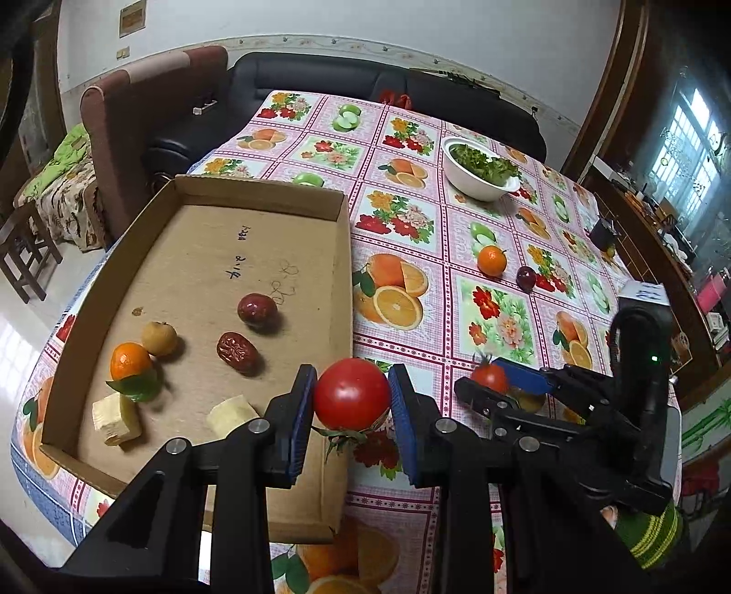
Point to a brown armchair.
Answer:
(137, 114)

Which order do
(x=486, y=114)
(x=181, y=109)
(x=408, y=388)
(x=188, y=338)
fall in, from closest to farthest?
1. (x=408, y=388)
2. (x=188, y=338)
3. (x=181, y=109)
4. (x=486, y=114)

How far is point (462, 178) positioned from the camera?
1.227ft

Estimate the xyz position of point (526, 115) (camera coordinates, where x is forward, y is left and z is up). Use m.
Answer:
(1.112, -0.988, 1.043)

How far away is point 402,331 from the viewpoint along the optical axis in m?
0.236

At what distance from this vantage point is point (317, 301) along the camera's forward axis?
0.234m

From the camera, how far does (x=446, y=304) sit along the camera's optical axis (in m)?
0.263

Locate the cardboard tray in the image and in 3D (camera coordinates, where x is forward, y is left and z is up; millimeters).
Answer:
[256,194], at (278, 103, 114)

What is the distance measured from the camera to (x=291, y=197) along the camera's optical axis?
0.281m

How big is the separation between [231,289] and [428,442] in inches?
7.86

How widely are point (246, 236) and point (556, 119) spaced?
6.544 ft

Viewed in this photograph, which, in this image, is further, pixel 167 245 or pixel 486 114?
pixel 486 114

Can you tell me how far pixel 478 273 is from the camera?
0.302m

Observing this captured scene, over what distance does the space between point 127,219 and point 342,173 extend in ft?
4.113

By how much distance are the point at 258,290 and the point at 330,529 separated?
184 millimetres

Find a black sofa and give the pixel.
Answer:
[320, 73]

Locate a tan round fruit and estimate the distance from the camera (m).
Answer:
(159,338), 0.160 m

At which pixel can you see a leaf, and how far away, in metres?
[136, 386], 0.135 metres

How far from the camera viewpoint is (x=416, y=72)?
1119mm

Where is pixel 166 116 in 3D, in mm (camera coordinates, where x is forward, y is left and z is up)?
(926, 899, 891)

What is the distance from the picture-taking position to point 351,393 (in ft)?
0.336

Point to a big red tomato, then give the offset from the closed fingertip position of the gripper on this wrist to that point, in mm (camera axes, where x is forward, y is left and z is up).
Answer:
(351, 394), offset (-28, 0, -1)

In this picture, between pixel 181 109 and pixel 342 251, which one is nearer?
pixel 342 251
